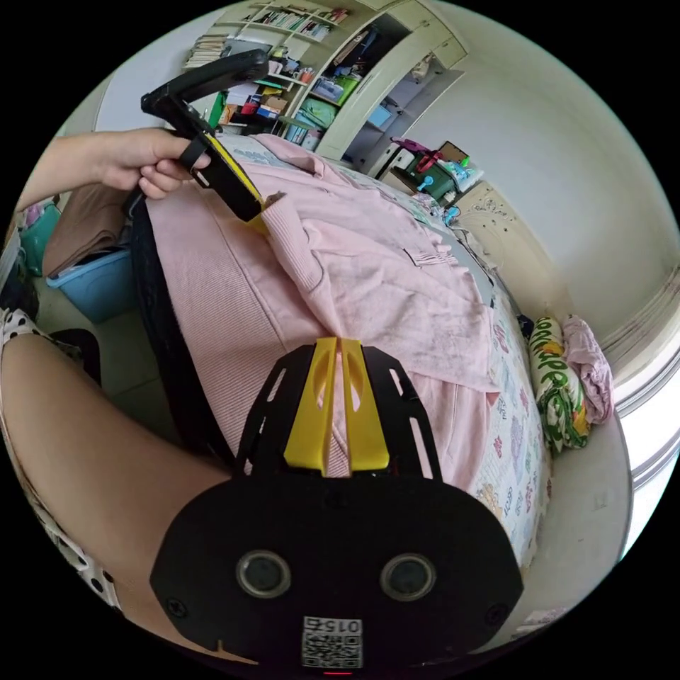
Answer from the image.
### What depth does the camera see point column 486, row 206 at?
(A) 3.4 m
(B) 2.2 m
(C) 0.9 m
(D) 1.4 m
B

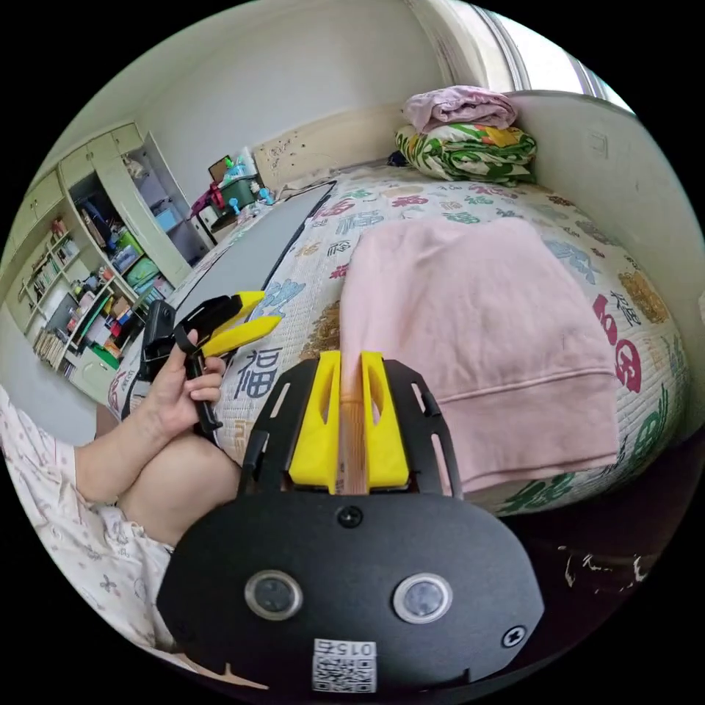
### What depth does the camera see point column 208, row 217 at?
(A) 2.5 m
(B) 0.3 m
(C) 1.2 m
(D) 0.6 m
A

